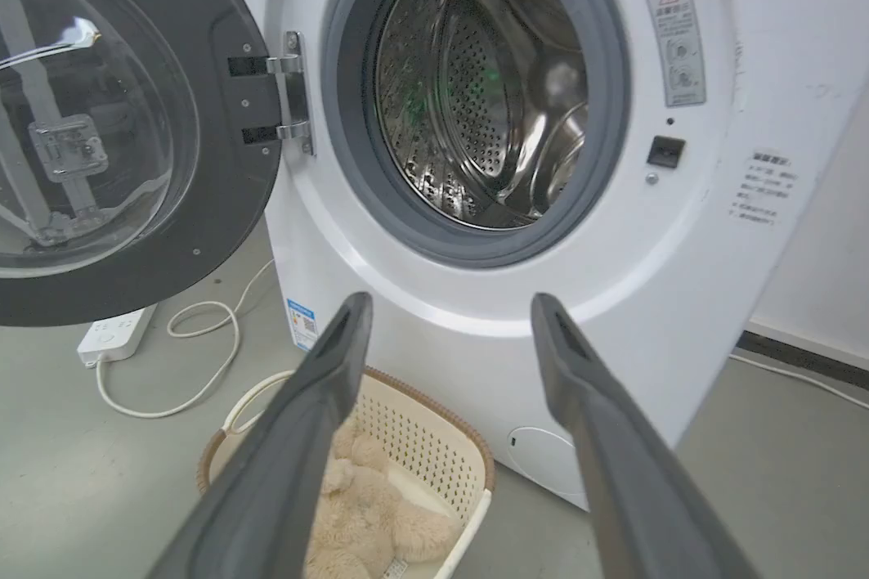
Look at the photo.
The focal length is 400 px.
Since the small printed notice at (766, 183) won't move, the power strip at (112, 338) must go to the right in the image to meet it.
the power strip at (112, 338) is the destination; in depth from the camera, the small printed notice at (766, 183) goes farther
The way the small printed notice at (766, 183) must go, vertically in the frame, to land at the power strip at (112, 338) is down.
